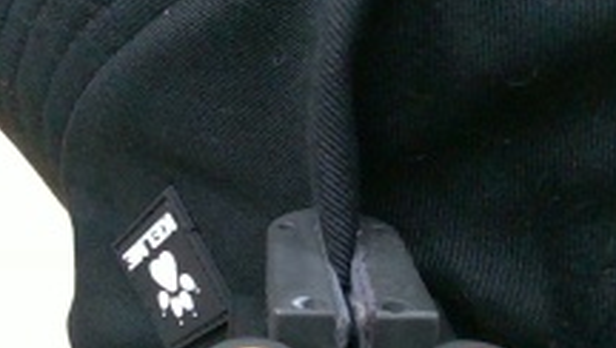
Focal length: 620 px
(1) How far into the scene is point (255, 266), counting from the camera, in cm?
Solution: 11.0 centimetres.
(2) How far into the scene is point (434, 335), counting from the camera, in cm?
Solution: 7.6 centimetres.
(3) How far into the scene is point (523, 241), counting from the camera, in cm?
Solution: 9.6 centimetres.
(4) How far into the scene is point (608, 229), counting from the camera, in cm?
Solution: 9.3 centimetres.
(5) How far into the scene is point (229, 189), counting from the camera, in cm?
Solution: 11.7 centimetres.
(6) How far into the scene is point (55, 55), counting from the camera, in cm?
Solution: 14.6 centimetres.
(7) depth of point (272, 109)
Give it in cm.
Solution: 10.4 centimetres.
